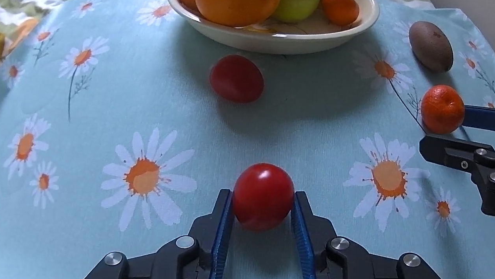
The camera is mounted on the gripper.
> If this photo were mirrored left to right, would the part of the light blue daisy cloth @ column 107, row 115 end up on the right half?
yes
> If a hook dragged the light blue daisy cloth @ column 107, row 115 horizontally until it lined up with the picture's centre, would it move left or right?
right
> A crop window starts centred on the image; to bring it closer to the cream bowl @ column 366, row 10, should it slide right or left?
right
